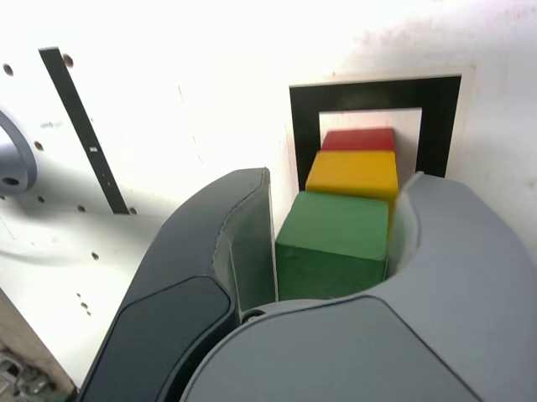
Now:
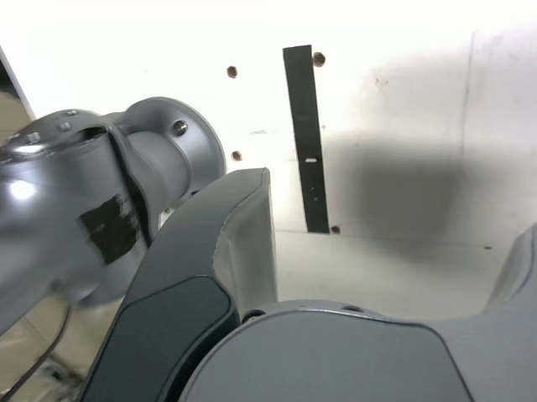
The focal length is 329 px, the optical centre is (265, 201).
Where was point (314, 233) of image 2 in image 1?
[118, 214]
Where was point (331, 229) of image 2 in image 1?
[130, 210]
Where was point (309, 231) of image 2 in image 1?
[114, 213]
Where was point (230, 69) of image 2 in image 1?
[5, 66]
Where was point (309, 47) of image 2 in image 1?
[57, 49]
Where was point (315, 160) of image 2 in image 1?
[97, 149]
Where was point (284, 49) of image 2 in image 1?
[40, 51]
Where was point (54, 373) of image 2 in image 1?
[10, 368]
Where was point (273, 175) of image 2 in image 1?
[71, 163]
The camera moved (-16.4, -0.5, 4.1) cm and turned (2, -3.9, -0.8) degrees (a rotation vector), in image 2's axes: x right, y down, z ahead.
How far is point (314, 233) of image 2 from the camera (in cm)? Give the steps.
Same point in image 1: (118, 214)
Lens distortion: small
Without the rotation = (118, 214) rotated by (-2, 3.9, 0.8) degrees = (144, 223)
Disparity in x = 144 - 314 = -170 px
Pixels from centre = 144 - 265 = -121 px
Depth = (focal length * move right - pixels from centre * move ahead) / disparity = (329 * (-16.4) - (-121) * 4.1) / (-170) = (-5395.6 - (-496.1)) / (-170) = -4899.5 / (-170) = 28.8 cm
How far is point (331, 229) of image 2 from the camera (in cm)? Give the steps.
Same point in image 1: (130, 210)
Lens distortion: small
Without the rotation = (130, 210) rotated by (-2, 3.9, 0.8) degrees = (155, 219)
Disparity in x = 155 - 331 = -176 px
Pixels from centre = 155 - 265 = -110 px
Depth = (focal length * move right - pixels from centre * move ahead) / disparity = (329 * (-16.4) - (-110) * 4.1) / (-176) = (-5395.6 - (-451)) / (-176) = -4944.6 / (-176) = 28.1 cm
